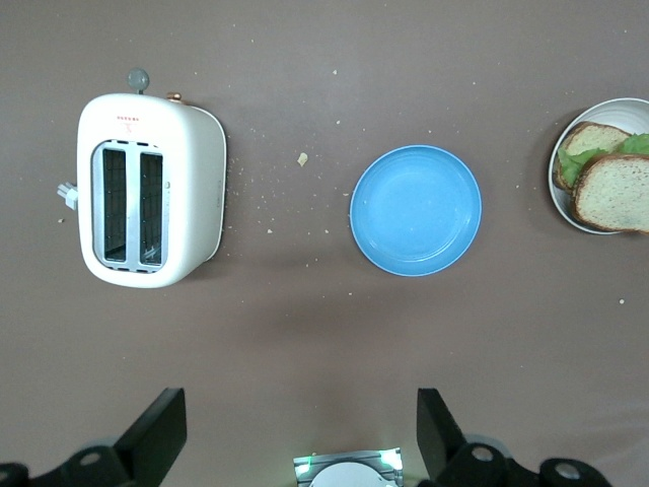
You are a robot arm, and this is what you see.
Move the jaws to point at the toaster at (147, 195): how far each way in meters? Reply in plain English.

Go 0.204 m to the left and 0.098 m up.

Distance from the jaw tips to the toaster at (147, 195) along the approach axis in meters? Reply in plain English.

Approximately 0.308 m.

